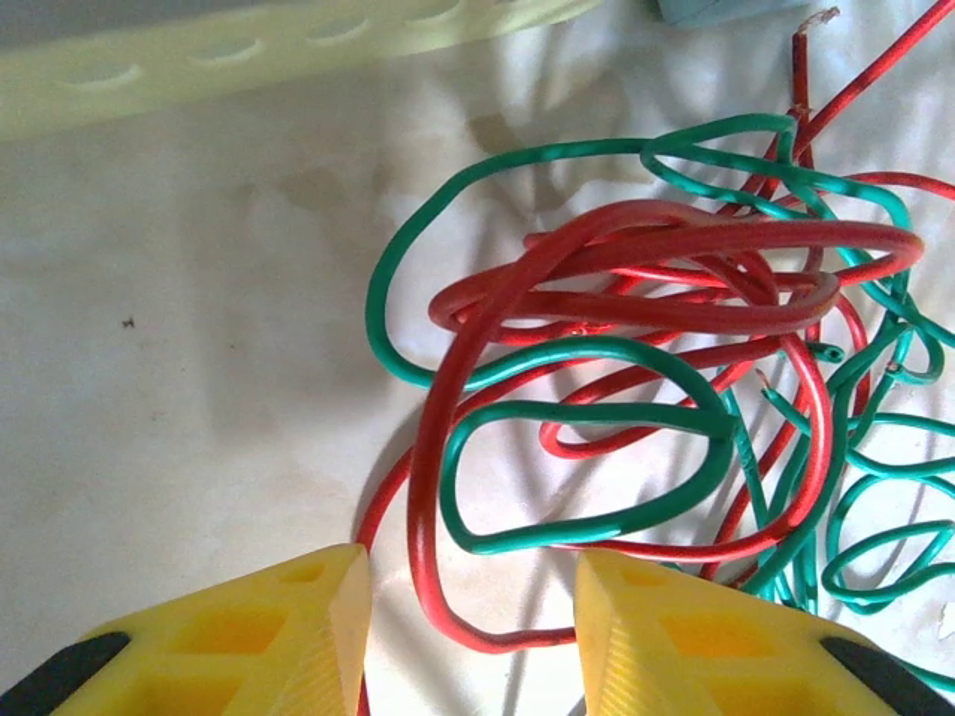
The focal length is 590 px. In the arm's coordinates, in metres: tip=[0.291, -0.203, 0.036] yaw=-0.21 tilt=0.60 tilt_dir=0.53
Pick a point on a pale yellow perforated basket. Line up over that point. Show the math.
Pale yellow perforated basket: at (227, 63)
Where the gripper would land: (418, 532)
Error right in the picture ≈ -0.034 m
Error up in the picture ≈ 0.074 m
Picture right, in the arm's axes = (cos(yaw), sin(yaw)) = (cos(-0.21), sin(-0.21)) = (0.978, -0.208)
Picture up, in the arm's axes = (-sin(yaw), cos(yaw)) = (0.208, 0.978)
Move = error right * picture right + error up * picture up = -0.034 * (0.978, -0.208) + 0.074 * (0.208, 0.978) = (-0.018, 0.079) m
Goal = tip + move = (0.291, -0.203) + (-0.018, 0.079) = (0.273, -0.124) m
Distance to move = sqrt((-0.018)^2 + 0.079^2) = 0.081 m
Already lined up (within 0.02 m)? 0.081 >= 0.02, so no
